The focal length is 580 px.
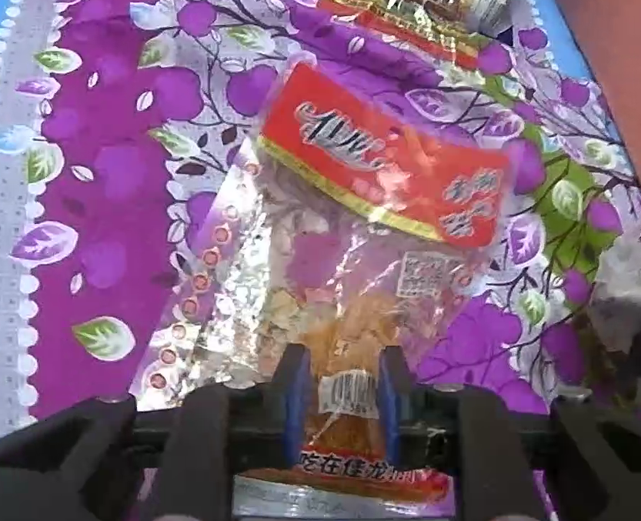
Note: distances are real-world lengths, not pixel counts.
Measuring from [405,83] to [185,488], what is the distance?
0.213 metres

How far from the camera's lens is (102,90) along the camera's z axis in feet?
0.688

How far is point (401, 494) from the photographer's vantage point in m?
0.155

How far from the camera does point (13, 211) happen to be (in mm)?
174

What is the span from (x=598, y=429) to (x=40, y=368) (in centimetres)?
14.7

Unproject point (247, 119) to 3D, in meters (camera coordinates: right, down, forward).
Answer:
(-0.030, -0.056, 0.226)

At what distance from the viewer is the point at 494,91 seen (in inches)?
11.39

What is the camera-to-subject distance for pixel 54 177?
185 millimetres

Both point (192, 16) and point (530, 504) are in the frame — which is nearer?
point (530, 504)

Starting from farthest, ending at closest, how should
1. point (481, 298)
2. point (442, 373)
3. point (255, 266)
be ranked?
1. point (481, 298)
2. point (442, 373)
3. point (255, 266)

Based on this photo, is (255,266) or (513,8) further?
(513,8)

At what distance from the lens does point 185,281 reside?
17.8 centimetres

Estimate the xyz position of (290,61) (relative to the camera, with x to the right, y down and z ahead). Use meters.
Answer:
(-0.013, -0.085, 0.237)

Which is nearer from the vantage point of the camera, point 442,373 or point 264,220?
point 264,220

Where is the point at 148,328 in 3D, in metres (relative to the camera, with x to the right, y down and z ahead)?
(-0.053, 0.021, 0.174)

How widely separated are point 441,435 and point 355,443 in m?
0.057

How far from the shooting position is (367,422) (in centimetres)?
15.3

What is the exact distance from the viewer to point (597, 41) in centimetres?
32.4

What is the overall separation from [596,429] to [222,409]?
63 mm

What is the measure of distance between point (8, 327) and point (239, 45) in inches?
5.82

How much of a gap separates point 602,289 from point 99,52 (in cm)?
21.7

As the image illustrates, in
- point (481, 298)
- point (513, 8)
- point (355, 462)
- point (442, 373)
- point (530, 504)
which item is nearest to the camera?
point (530, 504)

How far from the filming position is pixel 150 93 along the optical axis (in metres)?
0.213
